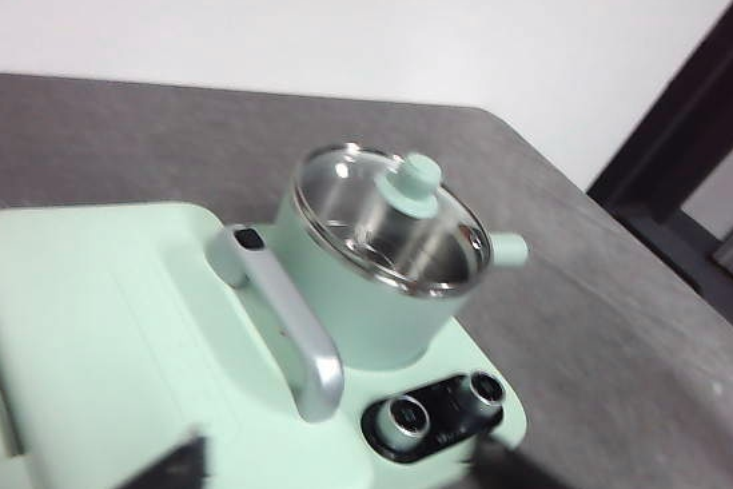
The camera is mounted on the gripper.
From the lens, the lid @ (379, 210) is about 16.8 in away.
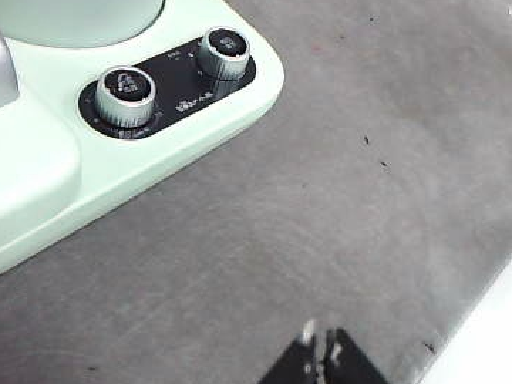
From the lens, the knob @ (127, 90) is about 15.1 in away.
